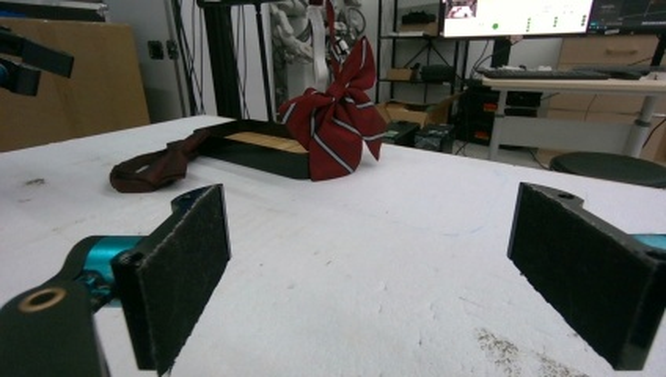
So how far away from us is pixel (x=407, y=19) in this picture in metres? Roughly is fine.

2.9 m.

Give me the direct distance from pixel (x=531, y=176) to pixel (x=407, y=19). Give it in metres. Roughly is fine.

3.0 m.

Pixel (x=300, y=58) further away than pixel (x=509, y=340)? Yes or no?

Yes.

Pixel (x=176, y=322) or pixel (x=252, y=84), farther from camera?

Pixel (x=252, y=84).

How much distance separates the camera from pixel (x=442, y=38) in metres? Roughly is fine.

1.6 m.

